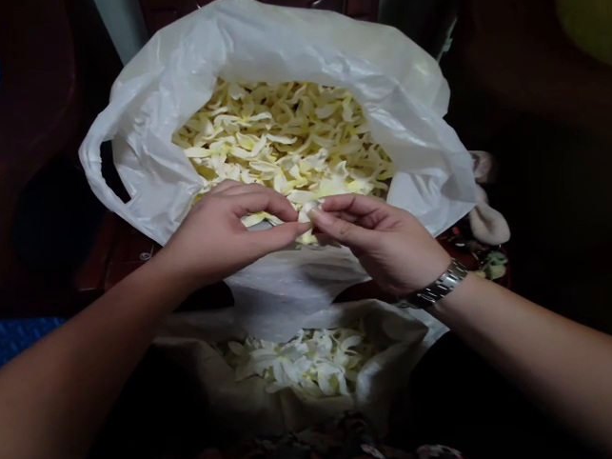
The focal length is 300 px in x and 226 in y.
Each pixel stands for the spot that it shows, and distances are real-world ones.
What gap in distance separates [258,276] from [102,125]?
31.5 centimetres

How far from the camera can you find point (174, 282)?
200mm

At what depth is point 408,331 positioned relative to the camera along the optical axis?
477 millimetres

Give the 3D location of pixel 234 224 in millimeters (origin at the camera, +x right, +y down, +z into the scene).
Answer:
(-53, -5, 220)

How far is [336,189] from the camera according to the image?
48.0 centimetres

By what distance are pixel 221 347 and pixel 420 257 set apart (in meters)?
0.450

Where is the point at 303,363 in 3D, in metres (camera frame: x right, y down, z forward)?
(-0.004, 0.277, 0.457)

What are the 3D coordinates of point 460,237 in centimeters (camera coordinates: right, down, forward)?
(23.2, 2.0, 51.8)

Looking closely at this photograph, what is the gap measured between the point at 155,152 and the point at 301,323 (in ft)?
1.213

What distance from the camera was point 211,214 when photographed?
21.0 cm

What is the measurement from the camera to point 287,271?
41.7 cm

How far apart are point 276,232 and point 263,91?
0.427 meters

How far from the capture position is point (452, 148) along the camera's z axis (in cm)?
39.5

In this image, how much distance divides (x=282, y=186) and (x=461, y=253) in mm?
303

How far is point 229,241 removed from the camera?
0.676 ft

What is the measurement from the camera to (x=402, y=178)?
0.458m

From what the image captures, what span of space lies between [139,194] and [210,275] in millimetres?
297

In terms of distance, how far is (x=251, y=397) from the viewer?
1.371ft
